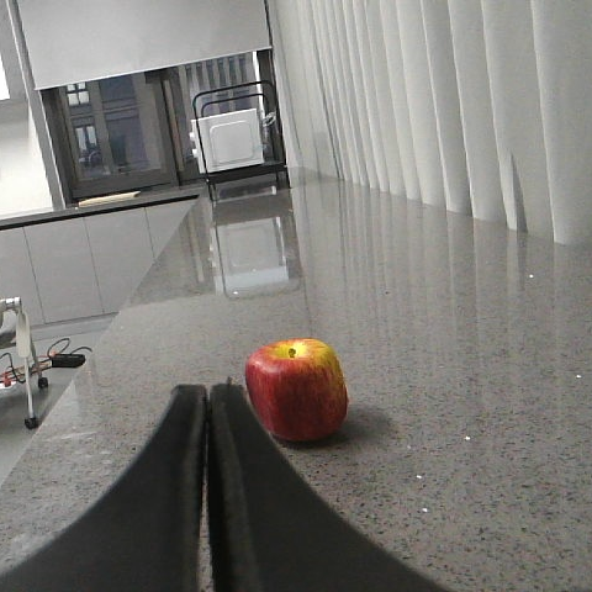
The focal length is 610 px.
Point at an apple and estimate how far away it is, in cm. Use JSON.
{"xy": [296, 389], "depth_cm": 40.8}
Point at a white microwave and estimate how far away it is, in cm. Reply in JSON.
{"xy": [228, 138], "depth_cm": 269.5}
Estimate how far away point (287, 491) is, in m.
0.08
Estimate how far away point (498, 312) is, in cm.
62.6
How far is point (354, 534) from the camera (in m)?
0.08
